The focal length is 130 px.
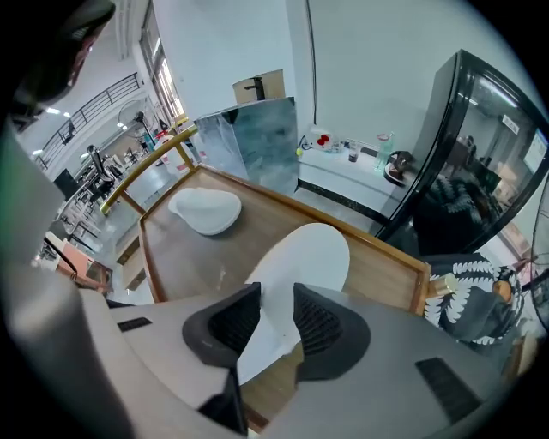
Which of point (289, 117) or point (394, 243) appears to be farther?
point (289, 117)

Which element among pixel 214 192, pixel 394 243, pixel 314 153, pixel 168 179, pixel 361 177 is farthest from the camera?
pixel 168 179

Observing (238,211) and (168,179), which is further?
(168,179)

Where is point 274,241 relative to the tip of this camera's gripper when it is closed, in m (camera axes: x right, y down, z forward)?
(0.001, -0.021, 0.094)

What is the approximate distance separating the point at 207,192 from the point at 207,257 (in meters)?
0.167

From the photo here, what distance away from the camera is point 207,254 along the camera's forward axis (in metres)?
0.207

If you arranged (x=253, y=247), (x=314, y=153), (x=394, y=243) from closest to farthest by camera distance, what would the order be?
(x=253, y=247)
(x=394, y=243)
(x=314, y=153)

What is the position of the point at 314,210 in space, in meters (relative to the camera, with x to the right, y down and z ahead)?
(0.061, -0.017, 0.207)

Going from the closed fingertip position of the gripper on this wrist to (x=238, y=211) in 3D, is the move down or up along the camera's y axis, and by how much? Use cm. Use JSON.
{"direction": "up", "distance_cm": 7.1}

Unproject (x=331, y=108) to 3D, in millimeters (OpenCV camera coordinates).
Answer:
(413, -863, 762)

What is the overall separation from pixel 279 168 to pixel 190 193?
29.29 inches

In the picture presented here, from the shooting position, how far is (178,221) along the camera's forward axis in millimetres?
272

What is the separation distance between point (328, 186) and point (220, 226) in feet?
3.459

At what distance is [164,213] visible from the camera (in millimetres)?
305

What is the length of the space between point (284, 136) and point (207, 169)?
64.7 cm

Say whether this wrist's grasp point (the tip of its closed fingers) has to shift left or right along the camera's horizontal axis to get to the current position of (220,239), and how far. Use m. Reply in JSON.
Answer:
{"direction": "left", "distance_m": 0.095}

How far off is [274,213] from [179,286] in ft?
0.694

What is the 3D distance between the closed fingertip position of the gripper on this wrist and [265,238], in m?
0.102

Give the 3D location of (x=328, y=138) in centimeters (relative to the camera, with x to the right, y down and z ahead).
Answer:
(36.8, -60.1, 81.2)

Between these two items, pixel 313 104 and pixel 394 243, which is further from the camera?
pixel 313 104

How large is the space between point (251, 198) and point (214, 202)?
0.084 meters

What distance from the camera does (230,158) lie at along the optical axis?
2.369 ft

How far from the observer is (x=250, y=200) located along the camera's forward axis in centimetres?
26.1

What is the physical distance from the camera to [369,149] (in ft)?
2.683

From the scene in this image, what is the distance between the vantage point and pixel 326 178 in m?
1.034

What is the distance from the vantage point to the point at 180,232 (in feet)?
0.818

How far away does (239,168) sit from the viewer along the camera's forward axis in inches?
28.97
